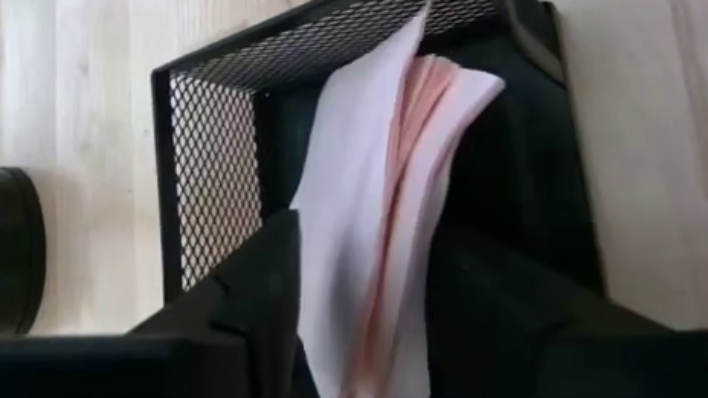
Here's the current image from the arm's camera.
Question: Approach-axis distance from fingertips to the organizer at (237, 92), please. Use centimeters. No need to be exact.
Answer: 6

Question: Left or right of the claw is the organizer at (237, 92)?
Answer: left

